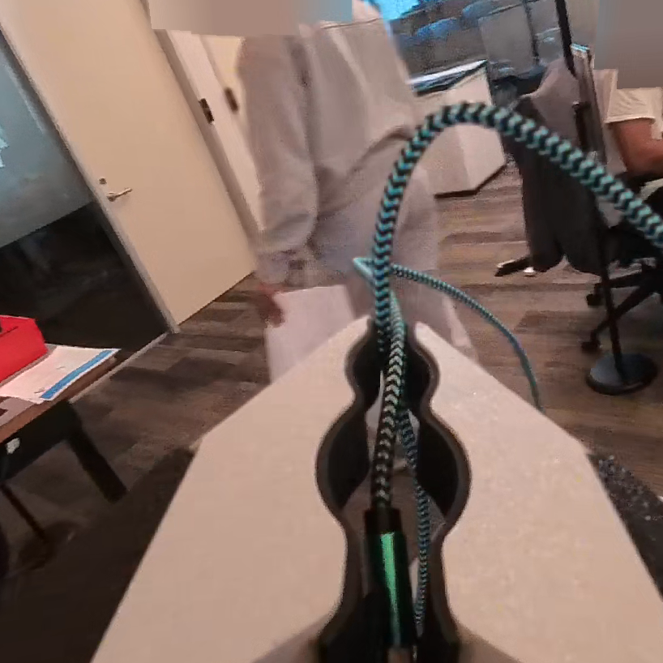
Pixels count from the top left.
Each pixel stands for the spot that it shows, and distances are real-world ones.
| Euclidean pixel (301, 113)–pixel (161, 142) | 367 cm. |
| Euclidean pixel (301, 169)–pixel (613, 156) | 137 cm. |
| Euclidean pixel (463, 555)–pixel (144, 267) | 446 cm. |
| camera proximity pixel (161, 142) vs pixel (463, 555) | Pixel (463, 555). |
| distant one of pixel (613, 156), pixel (301, 169) | Pixel (613, 156). |
| which farther pixel (421, 144) or pixel (301, 113) | Pixel (301, 113). |
| distance from camera to pixel (144, 267) | 436 cm. |
